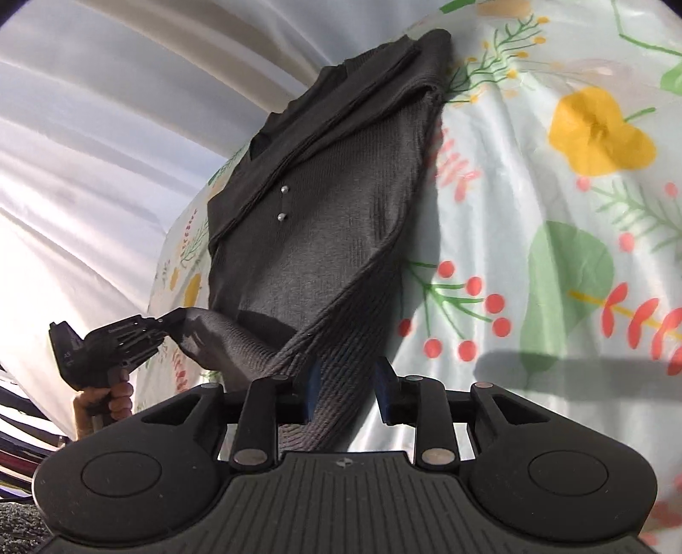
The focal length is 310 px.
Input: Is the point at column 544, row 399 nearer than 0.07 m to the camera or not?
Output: no
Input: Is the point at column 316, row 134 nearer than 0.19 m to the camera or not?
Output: no
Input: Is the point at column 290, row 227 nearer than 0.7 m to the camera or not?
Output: yes
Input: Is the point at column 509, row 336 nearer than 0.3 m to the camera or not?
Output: yes
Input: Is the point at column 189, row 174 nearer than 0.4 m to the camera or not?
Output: no
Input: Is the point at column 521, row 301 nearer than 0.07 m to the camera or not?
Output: no
